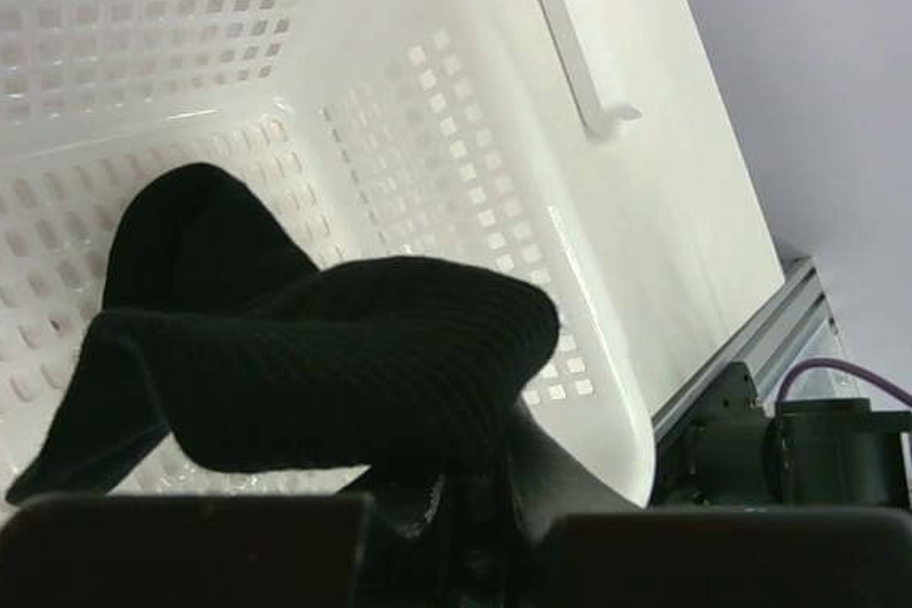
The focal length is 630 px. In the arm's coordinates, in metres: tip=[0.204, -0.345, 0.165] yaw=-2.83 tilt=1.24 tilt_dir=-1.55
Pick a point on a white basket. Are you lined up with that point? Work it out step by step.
White basket: pixel (325, 61)
Where the gripper would land if lowered vertically: (252, 424)
Error right in the picture ≈ 0.005 m
Error up in the picture ≈ 0.156 m
Picture right, in the arm's axes = (cos(yaw), sin(yaw)) = (cos(-2.83), sin(-2.83)) = (-0.952, -0.307)
Picture up, in the arm's axes = (-sin(yaw), cos(yaw)) = (0.307, -0.952)
Move = error right * picture right + error up * picture up = 0.005 * (-0.952, -0.307) + 0.156 * (0.307, -0.952) = (0.043, -0.150) m
Target = tip + move = (0.204, -0.345) + (0.043, -0.150) = (0.247, -0.495) m
Length of the move = sqrt(0.043^2 + (-0.150)^2) = 0.156 m
Lined up (within 0.02 m)? 0.156 >= 0.02, so no
